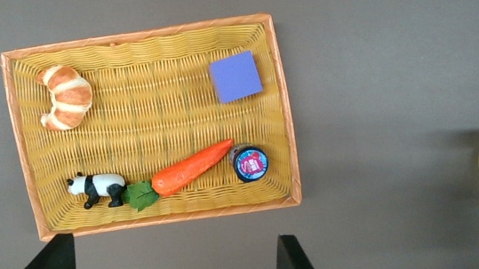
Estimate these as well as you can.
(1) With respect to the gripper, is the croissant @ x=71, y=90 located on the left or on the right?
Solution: Left
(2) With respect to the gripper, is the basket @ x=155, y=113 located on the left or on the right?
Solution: Left
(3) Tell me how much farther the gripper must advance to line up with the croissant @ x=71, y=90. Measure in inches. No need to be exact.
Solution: 14 in
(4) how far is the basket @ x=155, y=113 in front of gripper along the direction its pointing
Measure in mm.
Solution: 396 mm
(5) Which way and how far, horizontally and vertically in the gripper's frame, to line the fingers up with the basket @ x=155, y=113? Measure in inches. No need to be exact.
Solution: Left by 2 in, up by 2 in
